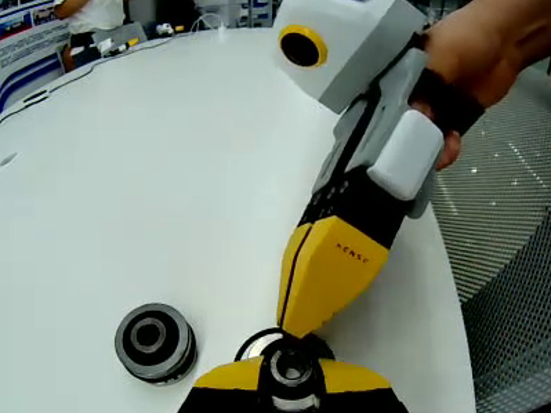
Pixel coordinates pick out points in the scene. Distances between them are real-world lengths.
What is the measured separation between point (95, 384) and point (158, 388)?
0.039m

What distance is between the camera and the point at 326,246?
0.335 ft

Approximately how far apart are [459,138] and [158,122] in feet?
1.182

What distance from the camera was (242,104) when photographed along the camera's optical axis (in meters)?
0.411

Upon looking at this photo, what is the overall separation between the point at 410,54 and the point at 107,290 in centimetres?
22.1

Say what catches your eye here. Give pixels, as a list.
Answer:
- rubber ring [256, 344]

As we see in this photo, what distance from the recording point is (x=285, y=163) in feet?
0.925

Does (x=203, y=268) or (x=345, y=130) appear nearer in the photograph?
(x=345, y=130)

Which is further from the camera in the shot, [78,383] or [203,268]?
[203,268]

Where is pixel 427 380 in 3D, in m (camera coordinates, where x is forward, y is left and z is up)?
(0.122, -0.082, -0.093)

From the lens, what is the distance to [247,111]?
1.275 ft

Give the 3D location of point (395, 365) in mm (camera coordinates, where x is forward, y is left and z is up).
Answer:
(132, -65, -85)

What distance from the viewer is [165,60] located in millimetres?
761

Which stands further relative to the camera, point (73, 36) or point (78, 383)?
point (73, 36)

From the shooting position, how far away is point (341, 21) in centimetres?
11.5

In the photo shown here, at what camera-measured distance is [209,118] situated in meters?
0.372

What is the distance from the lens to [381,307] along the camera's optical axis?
16.1 centimetres

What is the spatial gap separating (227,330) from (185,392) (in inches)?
1.69
